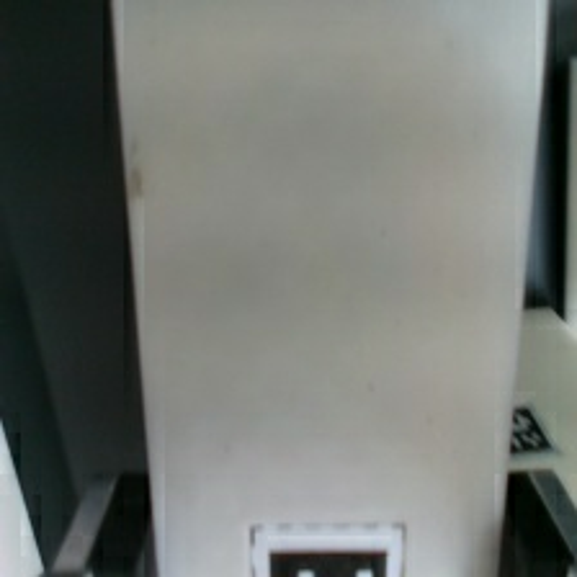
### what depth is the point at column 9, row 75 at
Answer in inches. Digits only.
8.5

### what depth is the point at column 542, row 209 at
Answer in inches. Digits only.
9.4

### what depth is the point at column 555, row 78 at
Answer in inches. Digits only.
8.8

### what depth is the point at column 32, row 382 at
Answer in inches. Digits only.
9.9

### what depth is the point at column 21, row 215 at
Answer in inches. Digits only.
9.1

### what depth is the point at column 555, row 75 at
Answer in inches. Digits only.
8.8

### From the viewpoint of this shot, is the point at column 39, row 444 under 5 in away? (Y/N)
N

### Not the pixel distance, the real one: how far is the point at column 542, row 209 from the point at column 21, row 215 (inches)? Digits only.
11.8

